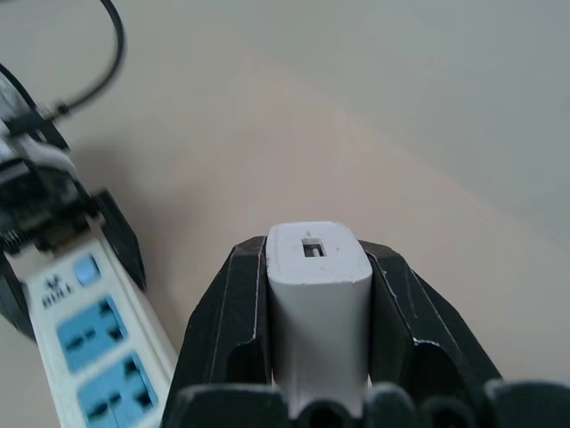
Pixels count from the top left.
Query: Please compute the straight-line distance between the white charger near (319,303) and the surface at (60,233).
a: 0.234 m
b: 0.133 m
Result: a
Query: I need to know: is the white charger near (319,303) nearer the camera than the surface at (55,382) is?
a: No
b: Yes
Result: b
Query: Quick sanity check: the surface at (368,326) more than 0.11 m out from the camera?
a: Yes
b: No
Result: b
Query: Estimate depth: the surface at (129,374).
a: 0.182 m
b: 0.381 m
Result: a
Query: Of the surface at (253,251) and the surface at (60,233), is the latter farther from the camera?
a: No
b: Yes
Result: b
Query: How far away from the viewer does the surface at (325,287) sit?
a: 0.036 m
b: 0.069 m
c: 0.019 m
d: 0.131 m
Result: b
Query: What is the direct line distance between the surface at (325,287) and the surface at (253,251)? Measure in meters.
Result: 0.021 m
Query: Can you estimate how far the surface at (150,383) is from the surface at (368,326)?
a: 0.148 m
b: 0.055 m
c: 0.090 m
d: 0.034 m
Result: a
